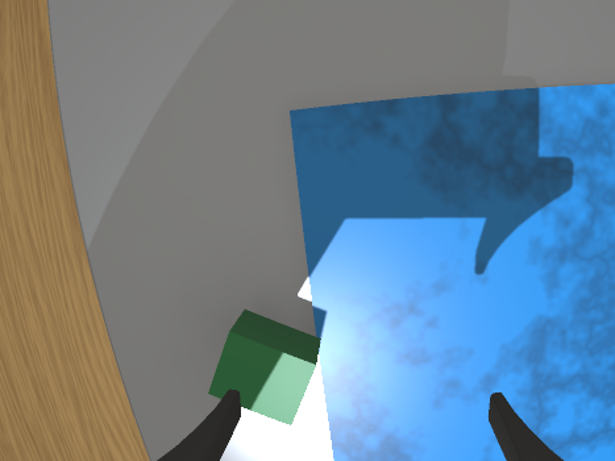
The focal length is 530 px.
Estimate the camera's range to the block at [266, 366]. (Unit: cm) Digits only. 17.6
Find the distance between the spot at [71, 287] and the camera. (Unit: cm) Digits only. 101.1
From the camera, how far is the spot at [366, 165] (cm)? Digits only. 19.1
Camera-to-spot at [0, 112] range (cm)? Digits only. 97.5
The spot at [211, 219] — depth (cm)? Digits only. 20.1
